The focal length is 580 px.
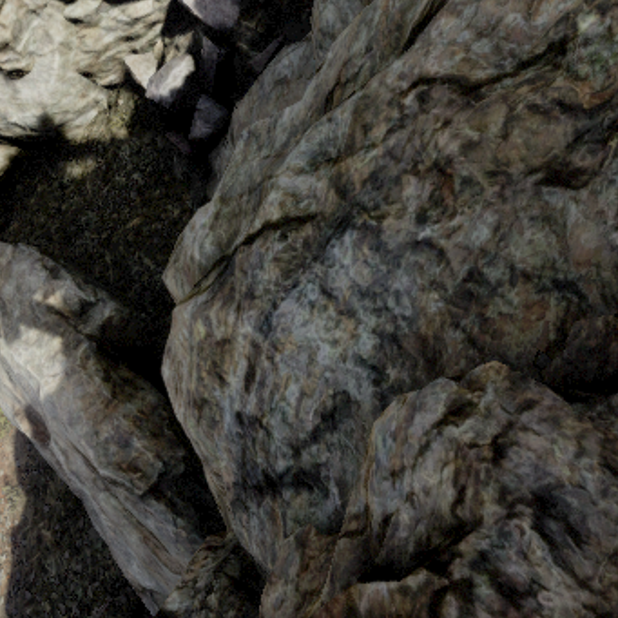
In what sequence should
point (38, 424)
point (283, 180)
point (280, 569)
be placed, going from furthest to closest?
point (38, 424) > point (283, 180) > point (280, 569)

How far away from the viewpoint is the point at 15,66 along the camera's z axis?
1022cm

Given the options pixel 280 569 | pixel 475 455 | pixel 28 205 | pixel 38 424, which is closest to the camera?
pixel 475 455

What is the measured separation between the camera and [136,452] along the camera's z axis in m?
6.59

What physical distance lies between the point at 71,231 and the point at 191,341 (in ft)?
32.4

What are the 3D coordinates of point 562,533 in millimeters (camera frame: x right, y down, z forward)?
(475, 417, 1307)

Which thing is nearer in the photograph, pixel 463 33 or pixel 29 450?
pixel 463 33

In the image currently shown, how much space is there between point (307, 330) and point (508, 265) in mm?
839

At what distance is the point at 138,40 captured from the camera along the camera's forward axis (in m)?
10.5

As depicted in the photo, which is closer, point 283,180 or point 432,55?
point 432,55

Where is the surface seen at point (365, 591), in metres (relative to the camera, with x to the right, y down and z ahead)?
(0.10, 0.59, 1.40)

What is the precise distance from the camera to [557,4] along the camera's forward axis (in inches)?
89.9

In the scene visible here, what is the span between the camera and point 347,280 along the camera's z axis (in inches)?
98.7

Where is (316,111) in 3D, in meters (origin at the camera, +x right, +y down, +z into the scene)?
(0.03, -1.12, 3.18)

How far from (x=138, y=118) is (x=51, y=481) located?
23.7ft

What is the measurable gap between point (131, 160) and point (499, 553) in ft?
36.5

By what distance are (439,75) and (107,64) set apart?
10.4 m

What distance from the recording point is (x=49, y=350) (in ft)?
24.6

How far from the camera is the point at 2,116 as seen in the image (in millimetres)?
11203

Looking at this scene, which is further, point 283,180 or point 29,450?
point 29,450

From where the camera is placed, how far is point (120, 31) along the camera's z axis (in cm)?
1028

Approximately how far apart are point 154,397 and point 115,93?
7651mm

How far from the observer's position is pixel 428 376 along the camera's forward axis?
2284 mm
